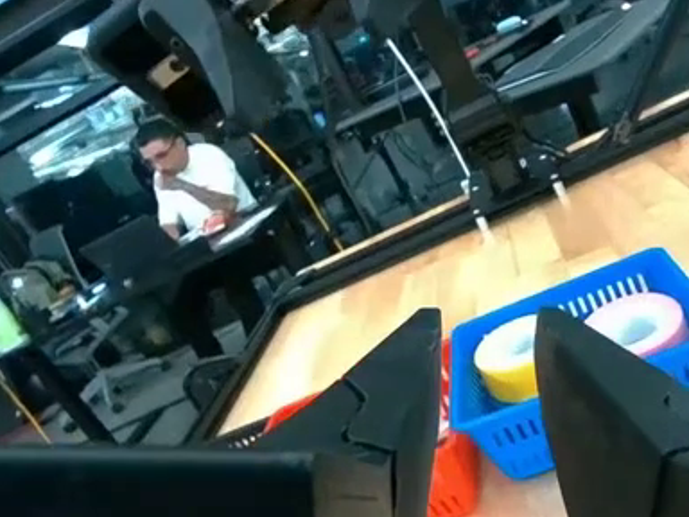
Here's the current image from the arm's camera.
- Hit the yellow tape roll @ 505,352 from its right side, as seen in the image: would it move toward the picture's middle?
- yes
- From the camera's view, does putting your hand on the left side of the yellow tape roll @ 505,352 and pushing move the yellow tape roll @ 505,352 toward the pink tape roll @ 639,322?
- yes
